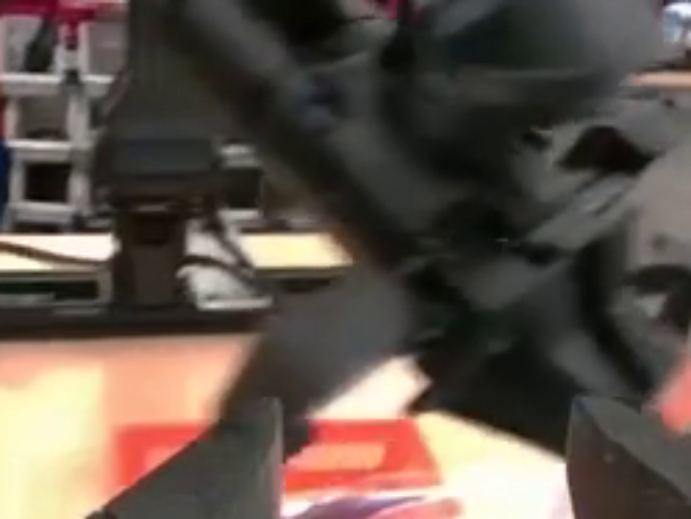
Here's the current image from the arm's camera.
Q1. Find the depth of pixel (378, 170). Tell me briefly.
A1. About 23.6 centimetres.

Q2. Give the 3D distance separating pixel (376, 306) and pixel (378, 170). Tell me briefly.
A2. Roughly 5.2 centimetres in a straight line.

Q3. Tell me whether pixel (348, 67) is closer to the camera than pixel (376, 306).
A3. no

Q4. Quick one: depth of pixel (59, 215)? Tell me briefly.
A4. Approximately 216.8 centimetres.

